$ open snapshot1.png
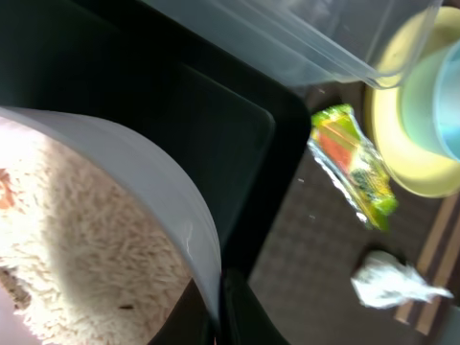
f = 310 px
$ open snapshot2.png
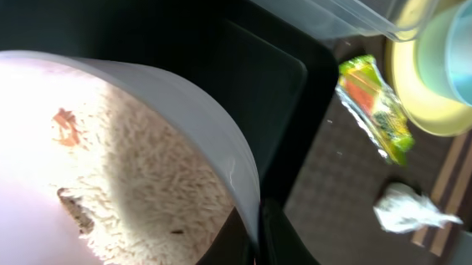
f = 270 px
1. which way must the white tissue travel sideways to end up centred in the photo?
left
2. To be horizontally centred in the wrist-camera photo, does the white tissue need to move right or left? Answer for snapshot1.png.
left
